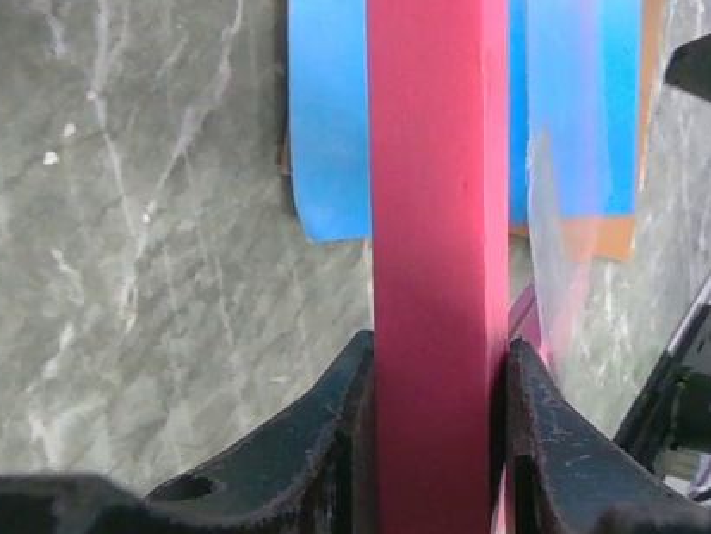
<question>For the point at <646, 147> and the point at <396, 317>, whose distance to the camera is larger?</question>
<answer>The point at <646, 147> sits farther back.</answer>
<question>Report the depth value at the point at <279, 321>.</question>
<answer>The point at <279, 321> sits about 12 inches away.</answer>
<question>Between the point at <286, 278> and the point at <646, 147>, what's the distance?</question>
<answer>Approximately 13 inches.</answer>
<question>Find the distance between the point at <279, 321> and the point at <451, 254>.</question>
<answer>Close to 8 inches.</answer>
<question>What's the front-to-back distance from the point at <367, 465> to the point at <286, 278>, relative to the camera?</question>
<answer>I'd say 8 inches.</answer>
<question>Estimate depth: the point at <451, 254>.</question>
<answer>5 inches, roughly.</answer>
